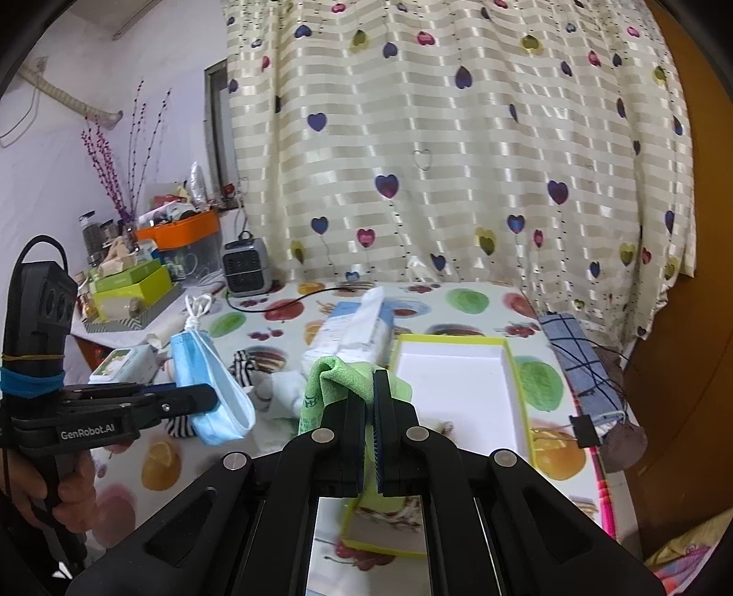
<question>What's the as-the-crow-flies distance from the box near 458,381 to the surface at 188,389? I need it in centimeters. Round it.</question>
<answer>30 centimeters</answer>
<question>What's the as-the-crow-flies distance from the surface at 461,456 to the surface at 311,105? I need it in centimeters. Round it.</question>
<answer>74 centimeters</answer>
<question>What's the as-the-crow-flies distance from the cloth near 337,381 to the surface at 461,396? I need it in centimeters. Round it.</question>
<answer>26 centimeters</answer>
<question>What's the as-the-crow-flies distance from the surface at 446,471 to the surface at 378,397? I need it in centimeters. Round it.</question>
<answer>4 centimeters</answer>
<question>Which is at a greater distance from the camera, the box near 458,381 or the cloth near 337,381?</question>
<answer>the box</answer>
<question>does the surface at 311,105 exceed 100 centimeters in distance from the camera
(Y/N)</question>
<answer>N</answer>
